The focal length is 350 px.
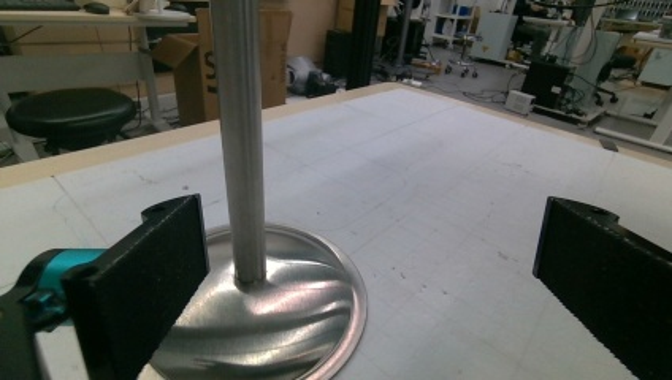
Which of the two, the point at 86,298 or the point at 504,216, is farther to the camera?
the point at 504,216

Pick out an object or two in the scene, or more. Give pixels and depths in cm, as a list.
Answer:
- pole (240, 143): 16.6 cm

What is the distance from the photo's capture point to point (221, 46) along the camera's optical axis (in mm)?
146

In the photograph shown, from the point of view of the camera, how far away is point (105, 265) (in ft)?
0.191

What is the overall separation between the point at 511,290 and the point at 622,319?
20.1 centimetres

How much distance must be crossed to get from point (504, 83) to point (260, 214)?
3.769m

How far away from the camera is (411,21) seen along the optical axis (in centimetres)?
325.5

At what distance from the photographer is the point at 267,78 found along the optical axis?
1.655 meters

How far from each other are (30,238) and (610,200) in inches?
21.94

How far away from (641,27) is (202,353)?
13.481 feet

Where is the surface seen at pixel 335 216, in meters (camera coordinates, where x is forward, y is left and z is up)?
(0.309, 0.001, -0.023)

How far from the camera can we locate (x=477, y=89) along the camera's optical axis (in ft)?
10.284

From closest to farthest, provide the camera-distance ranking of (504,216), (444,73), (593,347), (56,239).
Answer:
1. (593,347)
2. (56,239)
3. (504,216)
4. (444,73)

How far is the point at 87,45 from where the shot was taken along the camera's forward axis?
66.07 inches

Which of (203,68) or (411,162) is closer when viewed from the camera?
(411,162)

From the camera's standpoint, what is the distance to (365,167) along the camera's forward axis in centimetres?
40.3

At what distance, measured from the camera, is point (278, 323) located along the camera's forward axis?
19.6cm

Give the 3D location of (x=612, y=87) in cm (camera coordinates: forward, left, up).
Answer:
(304.1, -246.3, 91.4)
